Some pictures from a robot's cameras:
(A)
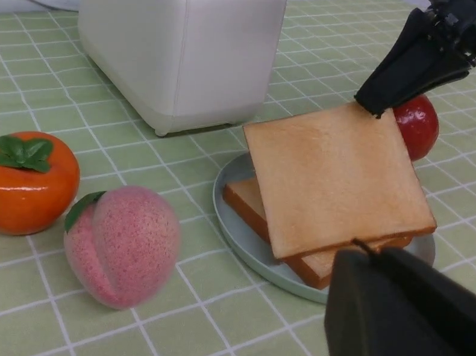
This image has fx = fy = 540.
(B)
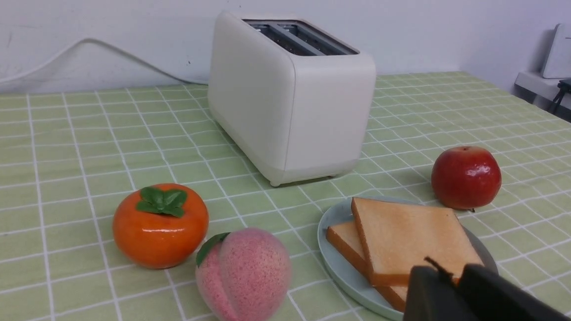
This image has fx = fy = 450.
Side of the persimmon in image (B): left.
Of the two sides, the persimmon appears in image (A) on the left.
